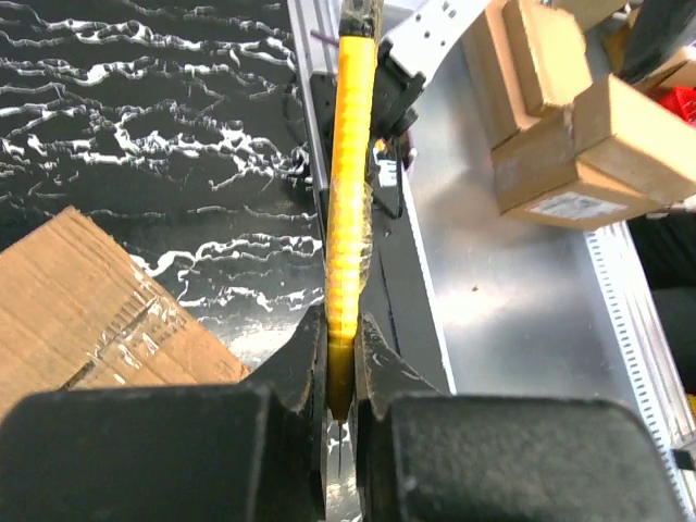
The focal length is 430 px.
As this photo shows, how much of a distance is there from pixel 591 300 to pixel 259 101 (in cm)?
58.1

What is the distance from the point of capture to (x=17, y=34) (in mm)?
433

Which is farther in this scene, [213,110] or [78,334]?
[213,110]

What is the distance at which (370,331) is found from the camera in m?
0.120

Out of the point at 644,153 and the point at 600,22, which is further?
the point at 600,22

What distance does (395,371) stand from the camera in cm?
9.1

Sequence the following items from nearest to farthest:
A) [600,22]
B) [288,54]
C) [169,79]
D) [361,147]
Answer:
[361,147], [169,79], [288,54], [600,22]

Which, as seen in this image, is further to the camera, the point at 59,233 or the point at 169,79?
the point at 169,79

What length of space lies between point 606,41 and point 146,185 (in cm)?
316.0

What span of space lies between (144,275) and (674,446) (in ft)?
2.614

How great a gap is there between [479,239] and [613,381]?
0.307 meters

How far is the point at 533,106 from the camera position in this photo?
621 mm

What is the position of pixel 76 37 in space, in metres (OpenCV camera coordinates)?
(-0.297, -0.248, 0.456)

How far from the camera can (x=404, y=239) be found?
55.3 cm

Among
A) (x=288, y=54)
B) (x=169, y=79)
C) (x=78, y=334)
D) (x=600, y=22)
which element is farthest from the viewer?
(x=600, y=22)

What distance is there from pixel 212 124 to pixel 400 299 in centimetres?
30.6

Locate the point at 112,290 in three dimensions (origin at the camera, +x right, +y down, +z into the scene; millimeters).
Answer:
(-136, 15, 241)

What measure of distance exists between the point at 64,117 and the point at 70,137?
23 mm

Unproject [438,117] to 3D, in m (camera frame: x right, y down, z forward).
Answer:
(0.137, -0.225, 0.648)

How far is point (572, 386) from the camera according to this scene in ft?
1.982

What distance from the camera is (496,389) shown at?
21.61 inches

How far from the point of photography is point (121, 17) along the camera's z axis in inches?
19.05

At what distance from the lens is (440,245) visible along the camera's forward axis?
1.900 ft
